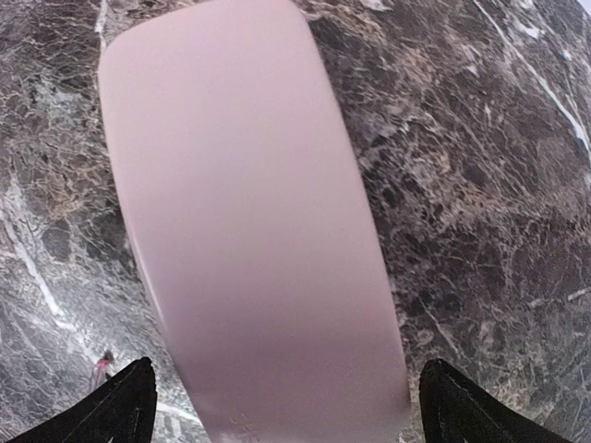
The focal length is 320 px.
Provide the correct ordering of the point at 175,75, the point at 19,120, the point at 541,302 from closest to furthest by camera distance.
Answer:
the point at 175,75 < the point at 19,120 < the point at 541,302

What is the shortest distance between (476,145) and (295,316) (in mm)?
109

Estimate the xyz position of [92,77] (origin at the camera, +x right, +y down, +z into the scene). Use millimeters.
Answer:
(-82, -61, 106)

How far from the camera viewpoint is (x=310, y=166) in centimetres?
8.4

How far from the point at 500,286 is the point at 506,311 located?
0.048 feet

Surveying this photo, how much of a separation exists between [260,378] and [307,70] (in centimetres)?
9.0

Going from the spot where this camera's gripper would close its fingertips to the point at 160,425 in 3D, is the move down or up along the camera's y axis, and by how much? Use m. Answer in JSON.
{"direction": "down", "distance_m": 0.037}

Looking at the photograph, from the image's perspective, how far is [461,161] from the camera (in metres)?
0.12

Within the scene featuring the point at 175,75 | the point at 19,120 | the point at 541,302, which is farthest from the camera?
the point at 541,302

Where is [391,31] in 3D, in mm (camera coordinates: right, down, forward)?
(46, -84, 118)

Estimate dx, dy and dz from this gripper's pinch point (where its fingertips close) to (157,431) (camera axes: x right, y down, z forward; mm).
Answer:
(-58, 41, 18)

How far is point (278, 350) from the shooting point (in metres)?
0.09

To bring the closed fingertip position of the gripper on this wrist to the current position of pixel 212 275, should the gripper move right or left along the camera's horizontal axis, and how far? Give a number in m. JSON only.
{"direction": "left", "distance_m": 0.021}

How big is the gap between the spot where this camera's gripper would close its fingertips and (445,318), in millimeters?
76

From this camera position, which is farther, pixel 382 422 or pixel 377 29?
pixel 377 29

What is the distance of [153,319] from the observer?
11.1 cm

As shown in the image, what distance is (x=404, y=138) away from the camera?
0.12 meters

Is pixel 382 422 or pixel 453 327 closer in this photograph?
pixel 382 422

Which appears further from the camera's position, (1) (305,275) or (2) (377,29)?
(2) (377,29)

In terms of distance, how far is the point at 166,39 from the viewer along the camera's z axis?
0.08m

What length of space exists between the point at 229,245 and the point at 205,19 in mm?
69

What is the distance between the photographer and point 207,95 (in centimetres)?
8.2

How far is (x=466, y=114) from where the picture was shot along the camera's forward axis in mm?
122

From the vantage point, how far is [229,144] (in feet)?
0.27

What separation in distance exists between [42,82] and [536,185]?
24.4 centimetres

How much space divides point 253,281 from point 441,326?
0.09m

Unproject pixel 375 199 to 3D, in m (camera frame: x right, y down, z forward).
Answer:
(0.034, -0.009, 0.118)
